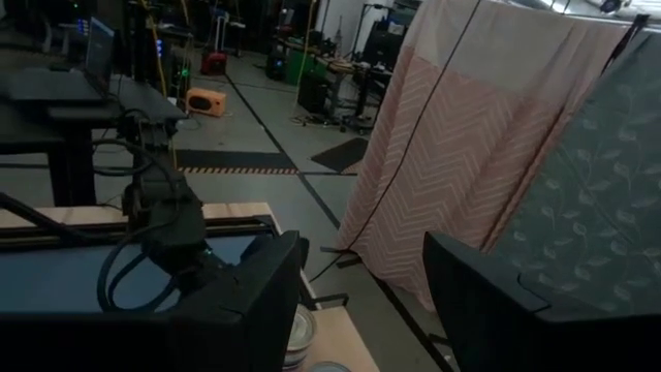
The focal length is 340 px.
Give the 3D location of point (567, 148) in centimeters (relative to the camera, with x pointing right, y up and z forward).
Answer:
(104.3, 17.4, 148.5)

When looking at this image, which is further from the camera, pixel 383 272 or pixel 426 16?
pixel 383 272

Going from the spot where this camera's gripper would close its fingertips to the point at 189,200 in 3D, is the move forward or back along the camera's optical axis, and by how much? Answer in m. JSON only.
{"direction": "forward", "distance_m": 0.357}

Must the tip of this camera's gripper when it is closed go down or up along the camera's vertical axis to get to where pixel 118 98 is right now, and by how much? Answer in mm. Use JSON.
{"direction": "up", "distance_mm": 360}

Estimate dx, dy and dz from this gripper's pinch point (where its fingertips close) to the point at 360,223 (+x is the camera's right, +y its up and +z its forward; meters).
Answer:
(0.171, -0.223, 2.119)

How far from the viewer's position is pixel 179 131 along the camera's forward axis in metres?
3.398

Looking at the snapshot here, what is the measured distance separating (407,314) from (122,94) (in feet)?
6.095

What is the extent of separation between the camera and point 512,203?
167.6 centimetres

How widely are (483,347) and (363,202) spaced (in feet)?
6.923

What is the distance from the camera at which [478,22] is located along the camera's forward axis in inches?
61.47

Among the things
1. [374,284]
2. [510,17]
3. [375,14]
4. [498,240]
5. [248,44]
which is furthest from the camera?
[248,44]

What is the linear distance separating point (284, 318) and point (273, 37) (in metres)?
6.145

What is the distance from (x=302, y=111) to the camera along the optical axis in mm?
4956

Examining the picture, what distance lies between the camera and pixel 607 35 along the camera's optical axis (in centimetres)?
133.6

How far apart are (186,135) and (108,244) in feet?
9.033

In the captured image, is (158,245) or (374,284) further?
(374,284)

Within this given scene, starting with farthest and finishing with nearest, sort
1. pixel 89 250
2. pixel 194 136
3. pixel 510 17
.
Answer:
pixel 194 136, pixel 510 17, pixel 89 250

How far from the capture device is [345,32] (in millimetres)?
5186

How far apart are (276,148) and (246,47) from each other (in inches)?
124.35

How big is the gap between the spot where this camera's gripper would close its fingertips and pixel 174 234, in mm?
387

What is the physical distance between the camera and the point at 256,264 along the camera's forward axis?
7.9 centimetres

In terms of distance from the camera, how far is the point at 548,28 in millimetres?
1433

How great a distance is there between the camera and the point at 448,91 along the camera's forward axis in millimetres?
1695

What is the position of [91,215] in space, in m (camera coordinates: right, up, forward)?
(-0.660, -0.077, 0.906)

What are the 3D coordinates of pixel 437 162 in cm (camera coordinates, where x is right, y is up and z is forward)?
(55.9, 13.2, 180.8)

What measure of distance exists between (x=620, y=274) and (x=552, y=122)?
2.271ft
